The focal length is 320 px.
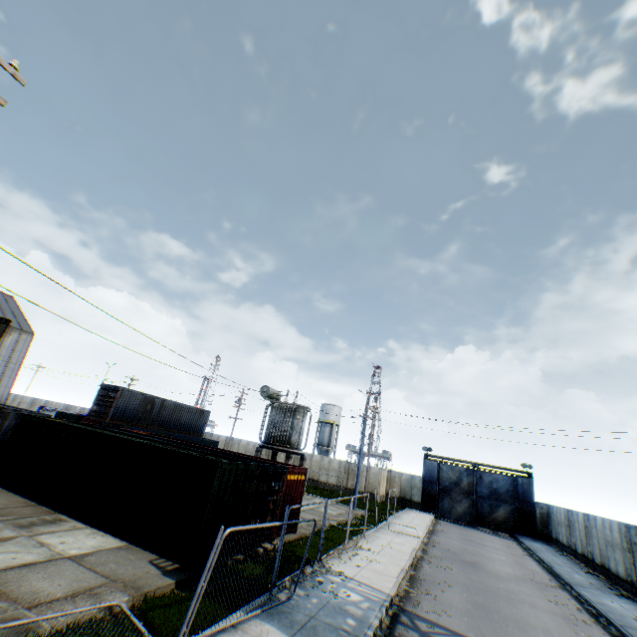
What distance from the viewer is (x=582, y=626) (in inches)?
465

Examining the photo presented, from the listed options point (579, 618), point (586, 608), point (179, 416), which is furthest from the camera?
point (179, 416)

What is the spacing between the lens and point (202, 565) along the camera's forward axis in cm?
998

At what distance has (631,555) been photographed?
55.5 ft

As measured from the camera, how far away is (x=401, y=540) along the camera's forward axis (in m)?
18.9

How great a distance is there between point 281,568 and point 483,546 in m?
19.7

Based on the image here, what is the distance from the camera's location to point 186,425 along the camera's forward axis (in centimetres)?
3438

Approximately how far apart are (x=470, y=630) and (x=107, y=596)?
10226 mm

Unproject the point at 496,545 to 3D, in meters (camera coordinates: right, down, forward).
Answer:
(13.77, 17.63, 24.69)

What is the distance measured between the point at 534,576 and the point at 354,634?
16.3 metres

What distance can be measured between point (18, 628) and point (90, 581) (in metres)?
2.18

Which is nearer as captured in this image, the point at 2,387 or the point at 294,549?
the point at 294,549

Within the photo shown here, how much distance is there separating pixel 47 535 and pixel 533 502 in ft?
133

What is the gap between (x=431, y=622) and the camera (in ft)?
31.8

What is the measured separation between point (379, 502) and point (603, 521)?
20.3 metres

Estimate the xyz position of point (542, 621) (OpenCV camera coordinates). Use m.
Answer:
(8.12, 10.97, 11.52)

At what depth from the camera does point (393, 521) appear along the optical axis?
83.4 feet

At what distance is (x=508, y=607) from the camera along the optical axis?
1220 centimetres

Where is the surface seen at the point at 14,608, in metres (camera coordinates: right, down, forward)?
(-5.99, 5.72, 6.28)

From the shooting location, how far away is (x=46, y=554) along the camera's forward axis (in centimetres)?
869

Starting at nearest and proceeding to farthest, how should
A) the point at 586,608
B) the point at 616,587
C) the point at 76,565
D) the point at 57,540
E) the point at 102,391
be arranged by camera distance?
the point at 76,565, the point at 57,540, the point at 586,608, the point at 616,587, the point at 102,391

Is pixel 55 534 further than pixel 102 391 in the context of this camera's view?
No

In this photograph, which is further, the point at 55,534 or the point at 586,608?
the point at 586,608
